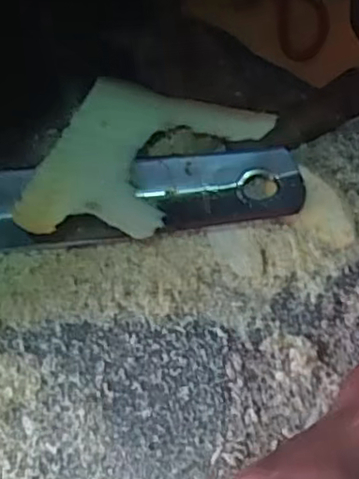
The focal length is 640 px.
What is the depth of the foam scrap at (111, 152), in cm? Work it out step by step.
Opposite edges: (14, 221), (275, 115)
Actual size ~ 24.6 cm
Size in the image = sqrt((275 - 14)**2 + (221 - 115)**2) = 282 px
Distance from the camera = focal length * actual size / size in the image = 640 * 24.6 / 282 = 55.8 cm
